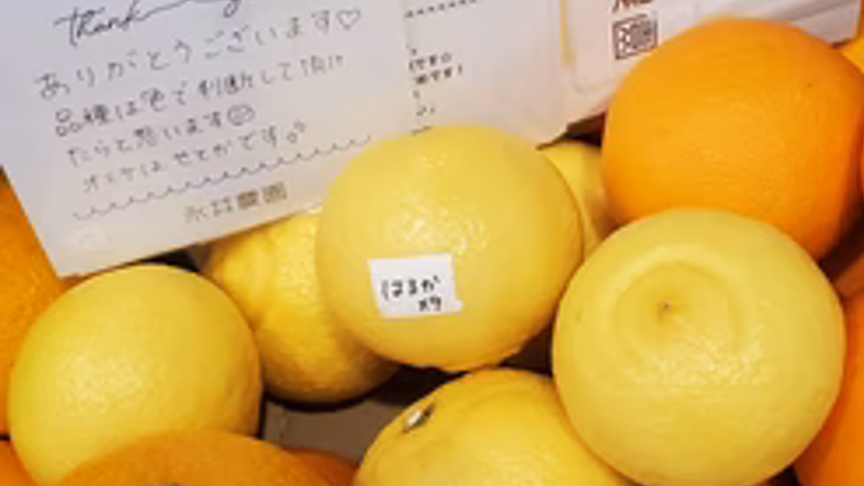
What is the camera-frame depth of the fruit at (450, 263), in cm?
29.7
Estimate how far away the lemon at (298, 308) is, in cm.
37.8
